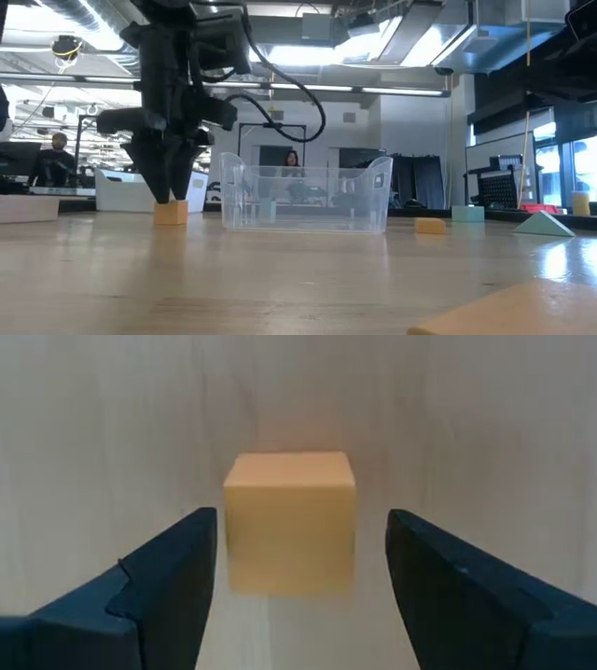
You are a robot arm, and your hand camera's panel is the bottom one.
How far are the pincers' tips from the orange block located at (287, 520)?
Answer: Roughly 0.8 cm
